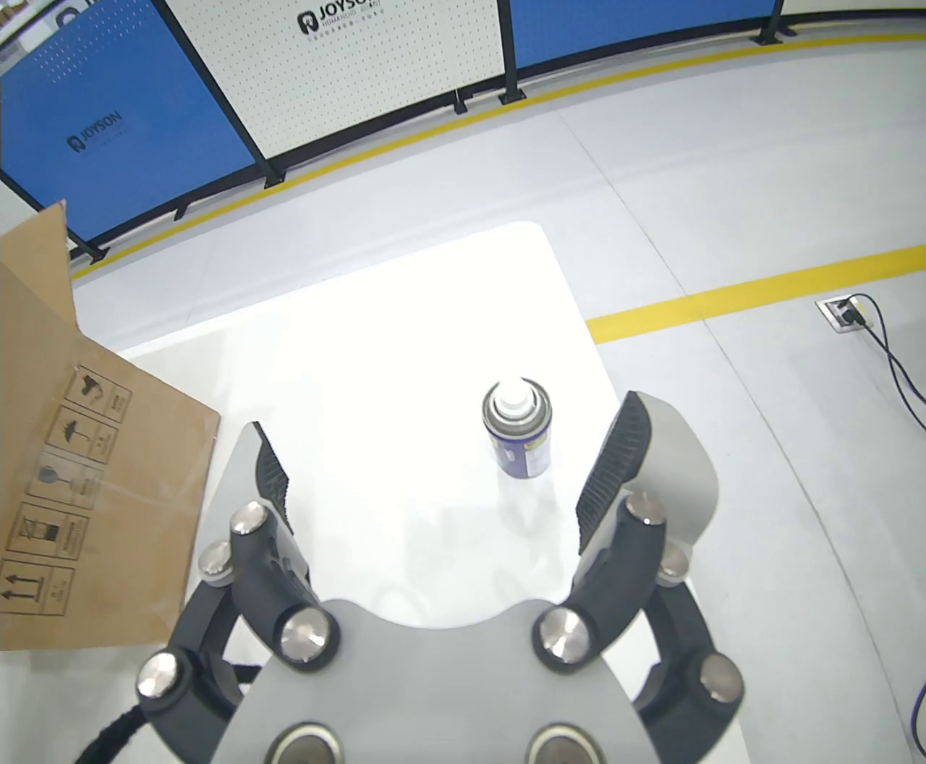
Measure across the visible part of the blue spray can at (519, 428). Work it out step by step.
Physical span ≈ 4.1 cm
Edge pixels: (485, 428), (550, 428)
Span in the image = 550 - 485 = 65 px
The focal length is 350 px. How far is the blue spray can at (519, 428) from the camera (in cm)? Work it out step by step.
Distance from the camera = focal length · physical span / span in the image = 350 · 4.1 / 65 = 22.1 cm
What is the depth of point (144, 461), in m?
0.323
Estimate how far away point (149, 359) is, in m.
0.489
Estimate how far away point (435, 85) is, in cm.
178.8
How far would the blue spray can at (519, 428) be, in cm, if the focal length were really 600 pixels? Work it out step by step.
Distance from the camera = focal length · physical span / span in the image = 600 · 4.1 / 65 = 37.8 cm
